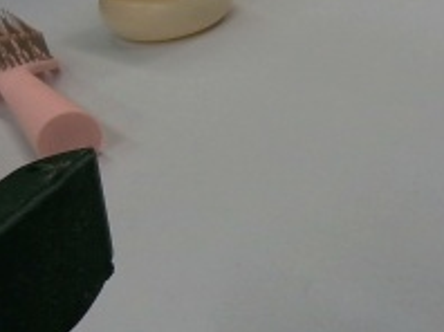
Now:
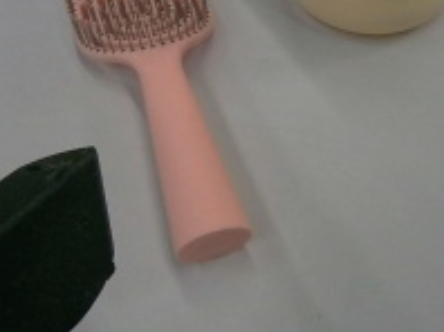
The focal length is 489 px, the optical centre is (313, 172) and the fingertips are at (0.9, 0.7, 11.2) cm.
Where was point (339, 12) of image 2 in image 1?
[152, 23]
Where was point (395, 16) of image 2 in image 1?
[194, 12]
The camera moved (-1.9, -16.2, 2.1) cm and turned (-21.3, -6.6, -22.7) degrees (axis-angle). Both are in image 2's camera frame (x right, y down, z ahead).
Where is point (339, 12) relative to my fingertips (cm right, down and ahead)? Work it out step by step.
Same point in image 1: (152, 23)
Lens distortion: small
Without the rotation = (152, 23) rotated by (21.3, 6.6, 22.7) degrees = (306, -257)
Parallax in y = -257 - 12 = -269 px
Pixels from centre = -257 - 172 = -429 px
Depth = (focal length * move down - pixels from centre * move ahead) / parallax = (489 * (-16.2) - (-429) * 2.1) / (-269) = (-7921.8 - (-900.9)) / (-269) = -7020.9 / (-269) = 26.1 cm
Right of the camera = (x - centre x) * depth / focal length = (339 - 313) * 26.1 / 489 = 1.4 cm
Down from the camera = (y - centre y) * depth / focal length = (12 - 172) * 26.1 / 489 = -8.5 cm
Offset = (right, down, depth) - fingertips = (1.4, -8.5, 26.1) - (0.9, 0.7, 11.2) = (0.5, -9.2, 14.9) cm
Between the fingers? no
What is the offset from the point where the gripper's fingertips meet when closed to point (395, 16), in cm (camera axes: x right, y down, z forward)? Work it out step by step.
Same point in image 1: (194, 12)
Lens distortion: small
Without the rotation = (194, 12) rotated by (21.3, 6.6, 22.7) degrees = (358, -254)
Parallax in y = -254 - 16 = -270 px
Pixels from centre = -254 - 172 = -426 px
Depth = (focal length * move down - pixels from centre * move ahead) / parallax = (489 * (-16.2) - (-426) * 2.1) / (-270) = (-7921.8 - (-894.6)) / (-270) = -7027.2 / (-270) = 26.0 cm
Right of the camera = (x - centre x) * depth / focal length = (395 - 313) * 26.0 / 489 = 4.4 cm
Down from the camera = (y - centre y) * depth / focal length = (16 - 172) * 26.0 / 489 = -8.3 cm
Offset = (right, down, depth) - fingertips = (4.4, -8.3, 26.0) - (0.9, 0.7, 11.2) = (3.5, -9.0, 14.8) cm
Between the fingers? no
